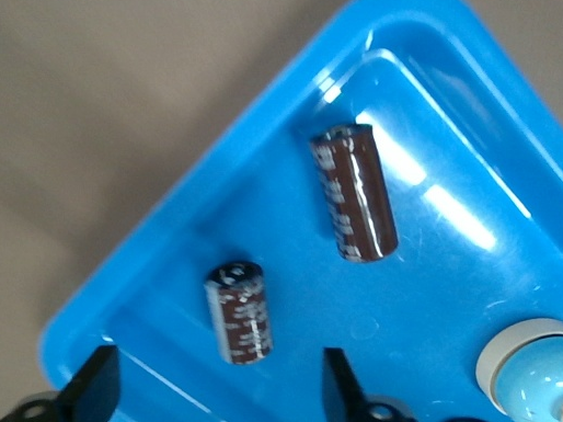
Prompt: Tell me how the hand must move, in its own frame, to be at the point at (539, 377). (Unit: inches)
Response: right 6.6, then down 1.2, then forward 2.3

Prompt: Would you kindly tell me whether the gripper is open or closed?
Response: It is open.

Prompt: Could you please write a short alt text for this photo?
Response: Two dark brown cylinders with pale markings lie in a blue tray beside a round, pale blue domed object.

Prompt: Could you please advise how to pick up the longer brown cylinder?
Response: Grip it gently across its sides.

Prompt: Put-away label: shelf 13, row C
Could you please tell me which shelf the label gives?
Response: Shelf 13

